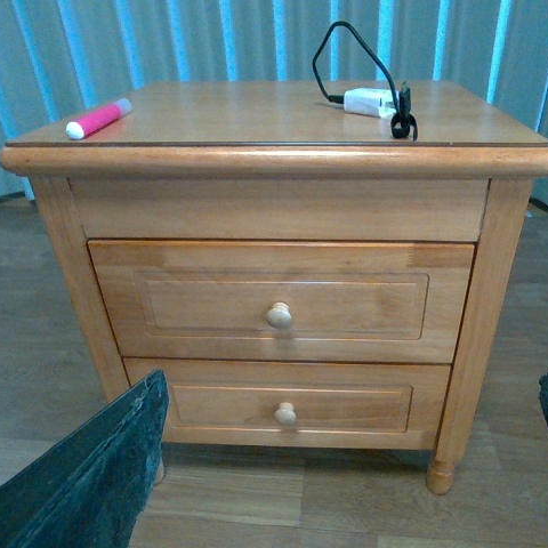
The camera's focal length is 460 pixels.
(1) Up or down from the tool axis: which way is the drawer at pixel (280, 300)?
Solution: Down
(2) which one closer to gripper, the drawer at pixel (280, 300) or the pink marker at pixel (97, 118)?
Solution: The drawer
